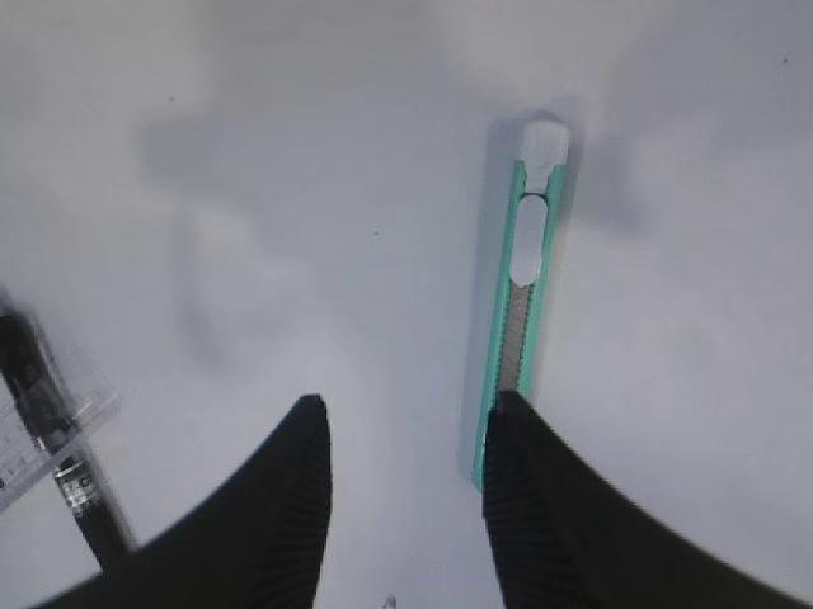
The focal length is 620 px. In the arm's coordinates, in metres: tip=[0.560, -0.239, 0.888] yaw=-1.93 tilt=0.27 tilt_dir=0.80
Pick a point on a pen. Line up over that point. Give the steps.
Pen: pixel (51, 438)
Spot straight below the gripper: (466, 272)
Error right in the picture ≈ -0.158 m
Error up in the picture ≈ -0.073 m
Picture right, in the arm's axes = (cos(yaw), sin(yaw)) = (cos(-1.93), sin(-1.93)) = (-0.352, -0.936)
Picture up, in the arm's axes = (-sin(yaw), cos(yaw)) = (0.936, -0.352)
Move = error right × picture right + error up × picture up = -0.158 × (-0.352, -0.936) + (-0.073) × (0.936, -0.352) = (-0.013, 0.174) m
New position = tip + move = (0.560, -0.239) + (-0.013, 0.174) = (0.547, -0.065) m
Length of the move = √((-0.013)² + 0.174²) = 0.174 m
Lined up before the move (within 0.02 m)? 0.174 ≥ 0.02, so no
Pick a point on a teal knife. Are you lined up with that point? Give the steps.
Teal knife: pixel (524, 301)
Spot straight below the gripper: (466, 272)
Error right in the picture ≈ 0.019 m
Error up in the picture ≈ -0.006 m
Picture right, in the arm's axes = (cos(yaw), sin(yaw)) = (cos(-1.93), sin(-1.93)) = (-0.352, -0.936)
Picture up, in the arm's axes = (-sin(yaw), cos(yaw)) = (0.936, -0.352)
Move = error right × picture right + error up × picture up = 0.019 × (-0.352, -0.936) + (-0.006) × (0.936, -0.352) = (-0.012, -0.016) m
New position = tip + move = (0.560, -0.239) + (-0.012, -0.016) = (0.548, -0.255) m
Length of the move = √((-0.012)² + (-0.016)²) = 0.02000 m
Lined up (within 0.02 m)? 0.02000 ≥ 0.02, so no
